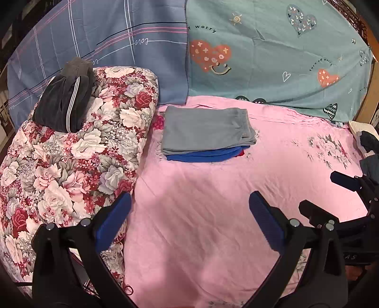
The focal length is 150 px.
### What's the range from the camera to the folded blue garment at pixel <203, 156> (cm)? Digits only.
38.6

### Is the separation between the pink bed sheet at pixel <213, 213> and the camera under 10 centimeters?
no

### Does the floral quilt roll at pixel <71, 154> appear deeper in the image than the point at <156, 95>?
no

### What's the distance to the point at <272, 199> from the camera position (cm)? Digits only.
32.4

